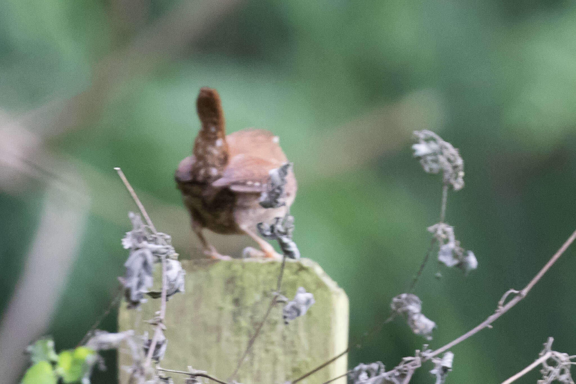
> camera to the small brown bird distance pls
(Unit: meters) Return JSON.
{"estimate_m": 0.43}
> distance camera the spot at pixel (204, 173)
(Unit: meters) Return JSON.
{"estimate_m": 0.43}
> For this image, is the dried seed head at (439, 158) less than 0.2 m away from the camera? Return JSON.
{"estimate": false}
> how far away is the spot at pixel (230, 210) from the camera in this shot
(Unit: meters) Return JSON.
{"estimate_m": 0.44}
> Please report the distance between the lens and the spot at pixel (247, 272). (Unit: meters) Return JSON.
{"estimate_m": 0.41}
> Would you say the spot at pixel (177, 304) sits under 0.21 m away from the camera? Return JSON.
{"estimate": false}
